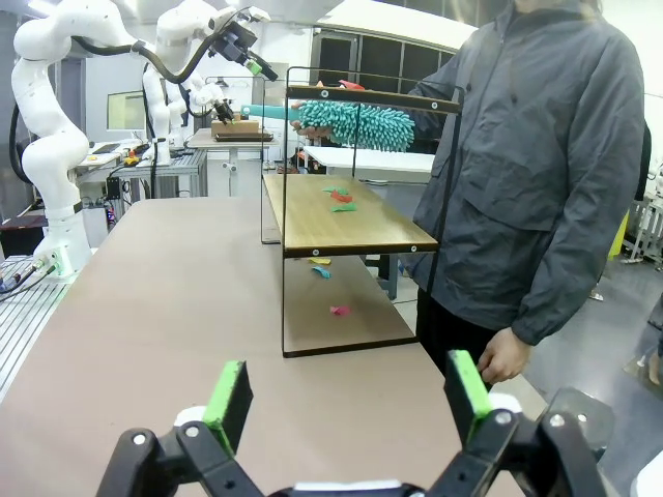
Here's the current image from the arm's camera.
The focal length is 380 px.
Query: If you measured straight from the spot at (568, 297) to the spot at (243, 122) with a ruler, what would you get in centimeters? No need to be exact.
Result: Looks like 251 cm.
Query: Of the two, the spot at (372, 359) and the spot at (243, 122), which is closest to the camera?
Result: The spot at (372, 359), it seems.
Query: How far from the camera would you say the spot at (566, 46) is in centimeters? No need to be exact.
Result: Looks like 42 cm.
